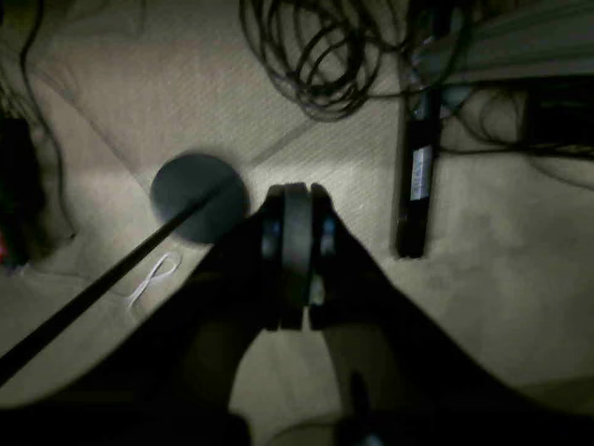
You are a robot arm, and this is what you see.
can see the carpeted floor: yes
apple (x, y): not in the image
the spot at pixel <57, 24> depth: 297 mm
